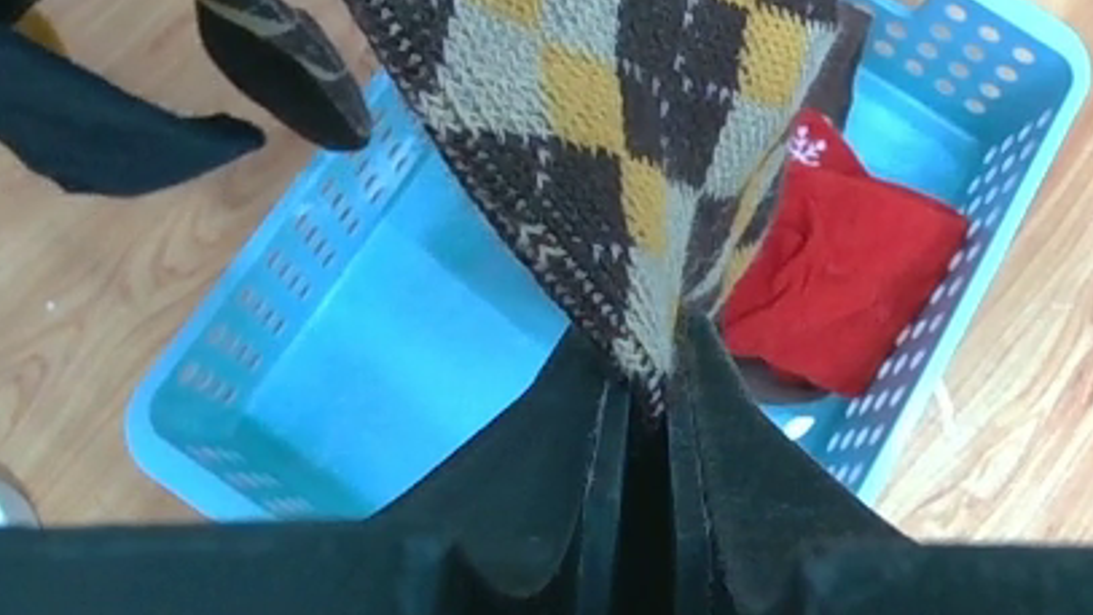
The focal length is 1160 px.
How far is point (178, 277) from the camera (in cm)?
44.4
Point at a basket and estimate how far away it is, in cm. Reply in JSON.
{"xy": [371, 334], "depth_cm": 44.3}
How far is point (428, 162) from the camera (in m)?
0.466
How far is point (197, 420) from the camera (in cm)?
38.3
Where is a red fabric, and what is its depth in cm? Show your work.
Position in the image: (860, 240)
Endpoints: (799, 377), (880, 181)
Span in pixels = √((880 − 799)² + (377 − 181)²) = 212 px
Real span ≈ 7.4 cm
Distance from the camera = focal length × real span / span in pixels = 1160 × 7.4 / 212 = 40.5 cm
